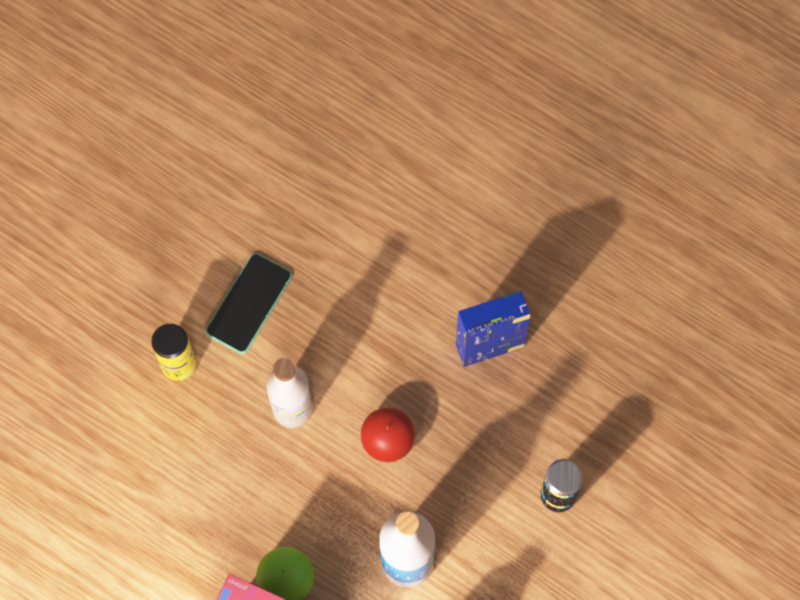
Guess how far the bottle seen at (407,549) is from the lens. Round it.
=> It's about 2.8 meters away.
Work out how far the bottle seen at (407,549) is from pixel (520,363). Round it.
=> Looks like 0.4 meters.
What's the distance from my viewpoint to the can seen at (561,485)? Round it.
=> The can seen at (561,485) sits about 2.9 meters away.
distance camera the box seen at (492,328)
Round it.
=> Somewhere near 3.0 meters.
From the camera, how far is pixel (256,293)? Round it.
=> About 3.1 meters.
